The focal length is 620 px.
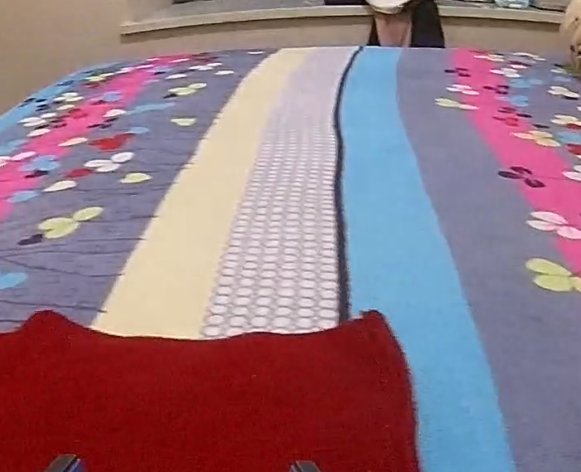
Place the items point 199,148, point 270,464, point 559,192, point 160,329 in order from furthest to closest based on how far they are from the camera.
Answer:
point 199,148, point 559,192, point 160,329, point 270,464

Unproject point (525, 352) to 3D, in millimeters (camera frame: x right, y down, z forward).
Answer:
(173, 79, 426)

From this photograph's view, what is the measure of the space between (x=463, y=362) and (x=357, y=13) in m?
1.759

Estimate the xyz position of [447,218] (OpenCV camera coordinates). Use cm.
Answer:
(16.4, -2.1, 63.6)

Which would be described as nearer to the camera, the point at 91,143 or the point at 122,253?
the point at 122,253

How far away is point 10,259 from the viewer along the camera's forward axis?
1.962ft

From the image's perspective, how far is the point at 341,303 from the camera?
494 mm

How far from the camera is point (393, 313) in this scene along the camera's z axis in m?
0.477

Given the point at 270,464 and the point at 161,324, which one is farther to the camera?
the point at 161,324

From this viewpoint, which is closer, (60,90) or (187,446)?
(187,446)

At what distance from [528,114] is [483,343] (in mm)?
723

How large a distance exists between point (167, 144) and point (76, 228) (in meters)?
0.285

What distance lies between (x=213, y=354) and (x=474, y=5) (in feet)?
6.408

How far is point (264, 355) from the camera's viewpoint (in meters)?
0.396

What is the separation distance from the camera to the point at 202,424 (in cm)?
34.2

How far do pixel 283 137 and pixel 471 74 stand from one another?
1.980 feet

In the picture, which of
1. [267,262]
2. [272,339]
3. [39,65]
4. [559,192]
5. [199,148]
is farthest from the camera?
[39,65]

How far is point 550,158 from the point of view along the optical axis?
82.5cm

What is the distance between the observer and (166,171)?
79.7cm

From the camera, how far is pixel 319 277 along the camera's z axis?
0.533m

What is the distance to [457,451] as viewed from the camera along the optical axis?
0.340 meters

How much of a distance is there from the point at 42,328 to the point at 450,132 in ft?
2.208

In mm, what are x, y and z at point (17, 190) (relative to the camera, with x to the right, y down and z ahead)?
(-366, -70, 789)
